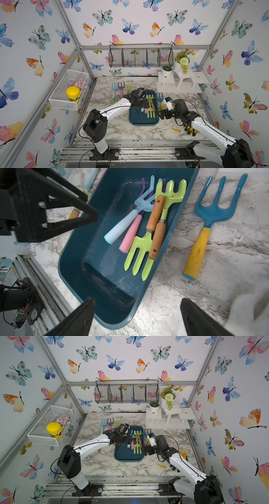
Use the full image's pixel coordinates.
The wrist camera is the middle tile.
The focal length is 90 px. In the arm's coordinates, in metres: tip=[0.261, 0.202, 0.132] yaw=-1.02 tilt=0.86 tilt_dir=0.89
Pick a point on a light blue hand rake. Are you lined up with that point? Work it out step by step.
Light blue hand rake: at (125, 224)
Going straight down, the gripper lands at: (156, 295)
Offset right in the picture ≈ -0.055 m
Offset up in the picture ≈ 0.145 m
Picture right, in the arm's axes = (cos(yaw), sin(yaw)) = (cos(-1.02), sin(-1.02)) = (0.523, -0.852)
Picture up, in the arm's axes = (-sin(yaw), cos(yaw)) = (0.852, 0.523)
Move = offset right * picture right + offset up * picture up = -0.055 * (0.523, -0.852) + 0.145 * (0.852, 0.523) = (0.095, 0.123) m
Goal = tip + move = (0.261, 0.202) + (0.095, 0.123) = (0.356, 0.325) m
Length of the move = sqrt(0.095^2 + 0.123^2) = 0.155 m
Lined up (within 0.02 m)? 0.155 >= 0.02, so no
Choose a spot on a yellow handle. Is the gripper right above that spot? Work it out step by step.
Yellow handle: at (203, 233)
Going straight down, the gripper lands at: (156, 295)
Offset right in the picture ≈ 0.104 m
Offset up in the picture ≈ 0.111 m
Picture right, in the arm's axes = (cos(yaw), sin(yaw)) = (cos(-1.02), sin(-1.02)) = (0.523, -0.852)
Picture up, in the arm's axes = (-sin(yaw), cos(yaw)) = (0.852, 0.523)
Move = offset right * picture right + offset up * picture up = 0.104 * (0.523, -0.852) + 0.111 * (0.852, 0.523) = (0.149, -0.031) m
Goal = tip + move = (0.261, 0.202) + (0.149, -0.031) = (0.410, 0.171) m
Length of the move = sqrt(0.149^2 + (-0.031)^2) = 0.152 m
Lined up (within 0.02 m)? 0.152 >= 0.02, so no
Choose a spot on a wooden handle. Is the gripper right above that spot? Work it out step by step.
Wooden handle: at (159, 204)
Going straight down, the gripper lands at: (156, 295)
Offset right in the picture ≈ 0.026 m
Offset up in the picture ≈ 0.181 m
Picture right, in the arm's axes = (cos(yaw), sin(yaw)) = (cos(-1.02), sin(-1.02)) = (0.523, -0.852)
Picture up, in the arm's axes = (-sin(yaw), cos(yaw)) = (0.852, 0.523)
Move = offset right * picture right + offset up * picture up = 0.026 * (0.523, -0.852) + 0.181 * (0.852, 0.523) = (0.168, 0.073) m
Goal = tip + move = (0.261, 0.202) + (0.168, 0.073) = (0.429, 0.275) m
Length of the move = sqrt(0.168^2 + 0.073^2) = 0.183 m
Lined up (within 0.02 m)? 0.183 >= 0.02, so no
